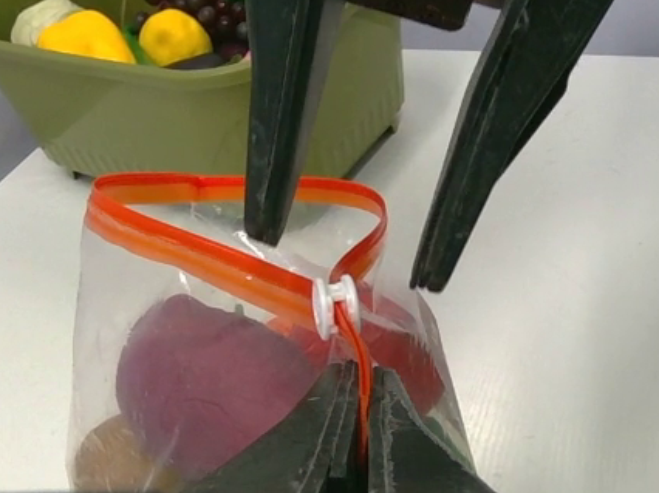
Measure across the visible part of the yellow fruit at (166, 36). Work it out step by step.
Real size ≈ 6.5 cm
Edge pixels: (141, 45), (202, 26)
Size in pixels = √((202 - 141)² + (45 - 26)²) = 64 px
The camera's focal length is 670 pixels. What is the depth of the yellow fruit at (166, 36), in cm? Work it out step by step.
Distance from the camera = focal length · real size / size in pixels = 670 · 6.5 / 64 = 68.0 cm
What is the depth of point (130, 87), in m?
0.501
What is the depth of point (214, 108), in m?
0.480
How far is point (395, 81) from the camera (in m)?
0.626
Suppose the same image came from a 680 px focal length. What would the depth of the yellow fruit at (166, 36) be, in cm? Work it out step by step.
Distance from the camera = focal length · real size / size in pixels = 680 · 6.5 / 64 = 69.1 cm
